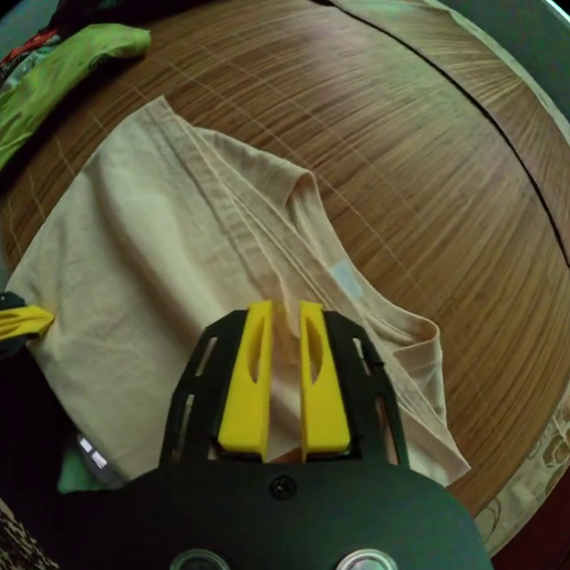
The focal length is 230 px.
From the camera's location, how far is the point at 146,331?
17.6 cm

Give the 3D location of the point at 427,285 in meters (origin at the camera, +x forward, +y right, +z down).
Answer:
(0.193, 0.137, -0.004)

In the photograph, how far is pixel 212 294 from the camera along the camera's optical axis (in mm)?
181

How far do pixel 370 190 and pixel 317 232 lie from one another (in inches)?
2.73

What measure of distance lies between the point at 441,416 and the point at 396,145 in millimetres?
291

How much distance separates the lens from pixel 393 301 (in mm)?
190

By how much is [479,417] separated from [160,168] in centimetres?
45.4

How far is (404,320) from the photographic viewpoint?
0.19 metres

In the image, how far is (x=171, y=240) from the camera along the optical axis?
18.6 cm

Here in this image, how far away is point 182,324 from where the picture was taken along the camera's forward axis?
0.18 meters

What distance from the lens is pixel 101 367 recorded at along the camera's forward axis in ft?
0.56

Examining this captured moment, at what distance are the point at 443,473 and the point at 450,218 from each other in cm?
28.8

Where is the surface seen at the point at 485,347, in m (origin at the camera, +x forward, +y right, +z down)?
(0.192, 0.231, 0.064)

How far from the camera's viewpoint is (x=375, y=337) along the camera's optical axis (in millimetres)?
183

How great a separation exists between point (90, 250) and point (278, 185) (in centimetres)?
19.6

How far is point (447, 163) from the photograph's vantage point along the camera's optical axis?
0.20 meters

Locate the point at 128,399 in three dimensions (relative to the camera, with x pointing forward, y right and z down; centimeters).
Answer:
(16.7, -15.1, 10.4)

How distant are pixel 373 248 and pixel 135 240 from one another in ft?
0.71

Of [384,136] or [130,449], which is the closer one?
[130,449]
